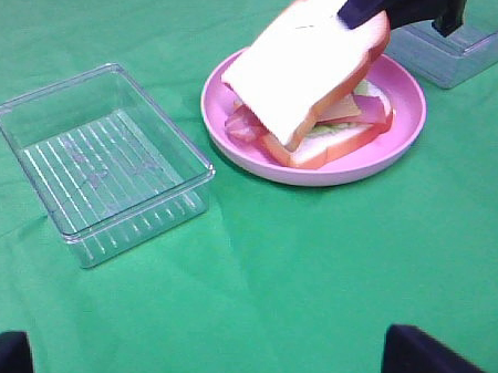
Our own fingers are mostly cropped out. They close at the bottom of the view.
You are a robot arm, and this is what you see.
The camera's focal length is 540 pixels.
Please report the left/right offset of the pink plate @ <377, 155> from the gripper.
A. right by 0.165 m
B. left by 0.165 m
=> A. right by 0.165 m
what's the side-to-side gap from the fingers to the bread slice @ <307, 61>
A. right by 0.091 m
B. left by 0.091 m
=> A. right by 0.091 m
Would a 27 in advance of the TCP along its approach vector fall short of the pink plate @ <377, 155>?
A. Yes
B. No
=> B. No
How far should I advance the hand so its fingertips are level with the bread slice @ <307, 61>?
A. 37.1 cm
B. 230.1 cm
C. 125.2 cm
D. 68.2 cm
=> A. 37.1 cm
